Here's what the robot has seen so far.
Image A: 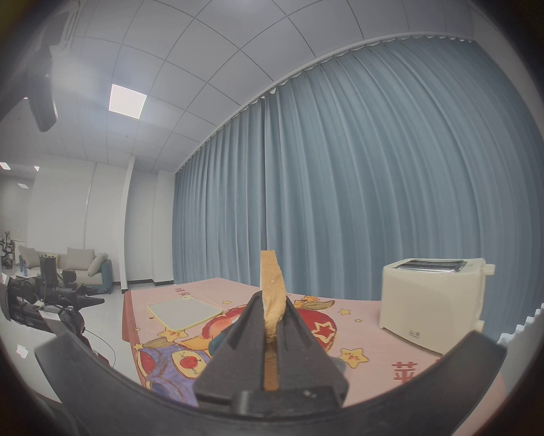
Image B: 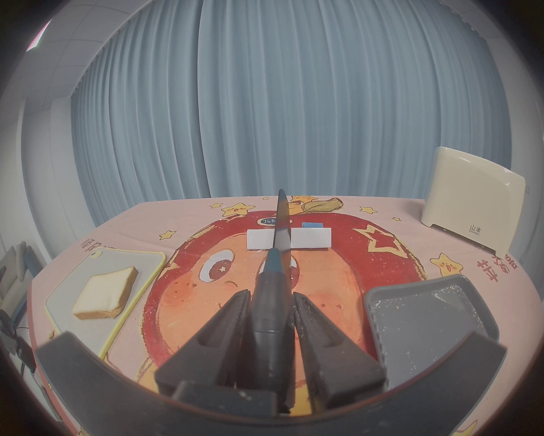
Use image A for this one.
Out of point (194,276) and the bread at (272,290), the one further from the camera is point (194,276).
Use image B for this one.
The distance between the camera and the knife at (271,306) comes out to 7 cm.
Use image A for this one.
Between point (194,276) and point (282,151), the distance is 236 cm.
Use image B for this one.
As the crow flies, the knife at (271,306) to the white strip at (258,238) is 14 cm.
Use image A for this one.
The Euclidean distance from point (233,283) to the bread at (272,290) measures 83 cm.
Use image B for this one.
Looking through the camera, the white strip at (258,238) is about 20 cm away.
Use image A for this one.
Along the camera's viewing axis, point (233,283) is 81 cm out.
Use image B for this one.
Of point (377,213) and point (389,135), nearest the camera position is point (377,213).
